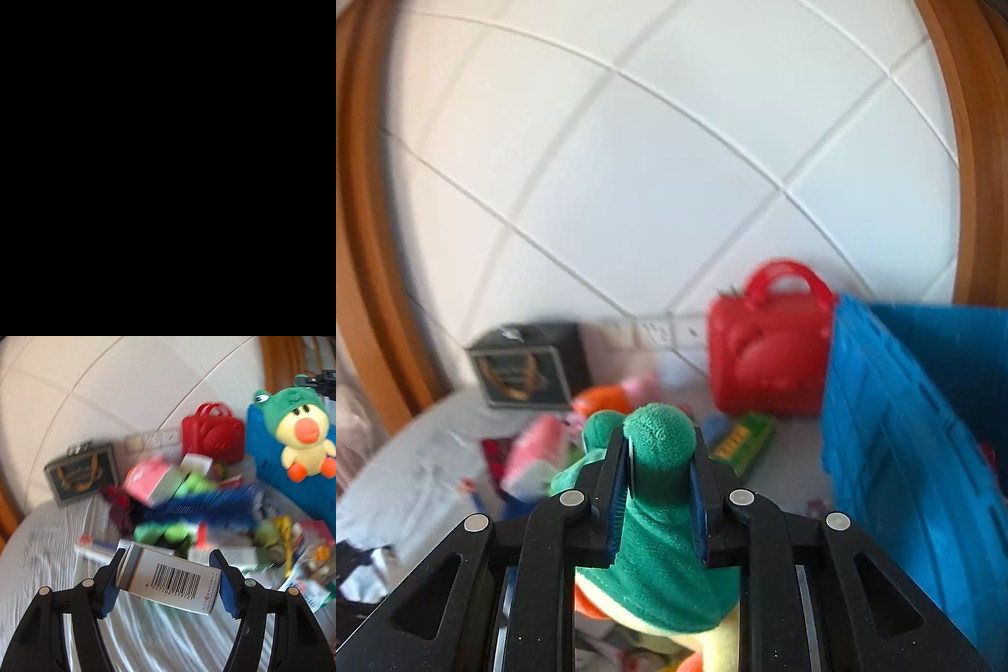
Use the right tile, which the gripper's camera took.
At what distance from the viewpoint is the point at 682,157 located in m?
0.54

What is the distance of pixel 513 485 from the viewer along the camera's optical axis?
0.35 meters

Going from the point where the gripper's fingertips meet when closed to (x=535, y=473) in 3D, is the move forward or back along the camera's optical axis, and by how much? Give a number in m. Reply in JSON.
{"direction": "forward", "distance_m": 0.227}

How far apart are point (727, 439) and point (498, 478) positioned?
1.226ft

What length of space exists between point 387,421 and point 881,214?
1616 millimetres

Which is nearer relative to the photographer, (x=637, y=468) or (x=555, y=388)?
(x=637, y=468)

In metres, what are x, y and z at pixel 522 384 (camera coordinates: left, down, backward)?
(0.347, 0.111, -0.676)

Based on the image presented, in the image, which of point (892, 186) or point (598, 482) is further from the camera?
point (892, 186)

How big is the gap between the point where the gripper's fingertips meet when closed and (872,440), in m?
0.23

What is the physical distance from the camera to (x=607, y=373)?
2.541ft

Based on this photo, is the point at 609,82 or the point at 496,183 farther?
the point at 496,183

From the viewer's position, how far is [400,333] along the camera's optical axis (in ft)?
2.20

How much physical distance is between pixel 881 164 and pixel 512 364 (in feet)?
2.96

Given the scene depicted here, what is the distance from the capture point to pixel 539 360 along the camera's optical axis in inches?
25.28

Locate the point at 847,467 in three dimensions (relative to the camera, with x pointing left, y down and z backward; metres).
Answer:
(-0.195, 0.140, -0.289)

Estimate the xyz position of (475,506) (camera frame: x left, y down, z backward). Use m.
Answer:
(0.338, 0.292, -0.417)

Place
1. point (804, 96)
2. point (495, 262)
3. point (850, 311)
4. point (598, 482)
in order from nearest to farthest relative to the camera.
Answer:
point (598, 482) < point (850, 311) < point (804, 96) < point (495, 262)

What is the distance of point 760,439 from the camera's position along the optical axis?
0.49 metres

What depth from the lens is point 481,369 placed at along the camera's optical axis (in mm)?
671

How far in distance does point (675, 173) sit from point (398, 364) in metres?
0.96

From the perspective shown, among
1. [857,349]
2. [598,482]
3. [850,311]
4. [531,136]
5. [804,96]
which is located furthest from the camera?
[531,136]

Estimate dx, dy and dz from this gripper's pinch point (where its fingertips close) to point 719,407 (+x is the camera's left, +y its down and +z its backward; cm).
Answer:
(-9.9, 9.8, -48.6)

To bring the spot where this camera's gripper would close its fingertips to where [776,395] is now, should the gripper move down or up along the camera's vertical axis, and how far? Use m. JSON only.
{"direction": "down", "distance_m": 0.065}

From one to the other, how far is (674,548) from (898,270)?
0.72m

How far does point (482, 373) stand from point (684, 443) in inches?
29.38

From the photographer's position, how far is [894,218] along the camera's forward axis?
20.26 inches

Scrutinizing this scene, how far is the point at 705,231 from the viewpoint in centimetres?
59.6
